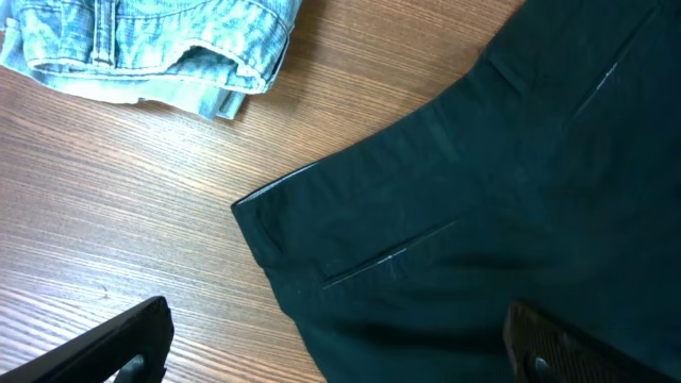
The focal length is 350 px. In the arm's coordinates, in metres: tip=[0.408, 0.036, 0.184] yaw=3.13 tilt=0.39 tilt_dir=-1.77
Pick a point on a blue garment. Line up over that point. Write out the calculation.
Blue garment: at (117, 63)
Spot straight below the gripper: (322, 215)
Error right in the image: about -0.139 m
Error up in the image: about 0.109 m
Image right, in the arm's axes = (cos(yaw), sin(yaw)) = (cos(3.13), sin(3.13)) = (-1.000, 0.012)
Image up, in the arm's axes = (-sin(yaw), cos(yaw)) = (-0.012, -1.000)
Move = error right * image right + error up * image up = -0.139 * (-1.000, 0.012) + 0.109 * (-0.012, -1.000) = (0.138, -0.111) m
New position = tip + move = (0.408, 0.036) + (0.138, -0.111) = (0.546, -0.075) m
Distance to move = sqrt(0.138^2 + (-0.111)^2) = 0.177 m
Lined up to begin with (within 0.02 m)? 0.177 >= 0.02, so no
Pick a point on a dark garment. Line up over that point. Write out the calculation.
Dark garment: at (502, 202)
Spot straight below the gripper: (322, 215)
Error right in the image: about 0.154 m
Error up in the image: about 0.011 m
Image right, in the arm's axes = (cos(yaw), sin(yaw)) = (cos(3.13), sin(3.13)) = (-1.000, 0.012)
Image up, in the arm's axes = (-sin(yaw), cos(yaw)) = (-0.012, -1.000)
Move = error right * image right + error up * image up = 0.154 * (-1.000, 0.012) + 0.011 * (-0.012, -1.000) = (-0.154, -0.009) m
New position = tip + move = (0.408, 0.036) + (-0.154, -0.009) = (0.254, 0.027) m
Distance to move = sqrt((-0.154)^2 + (-0.009)^2) = 0.154 m
Lined up to begin with (within 0.02 m)? 0.154 >= 0.02, so no
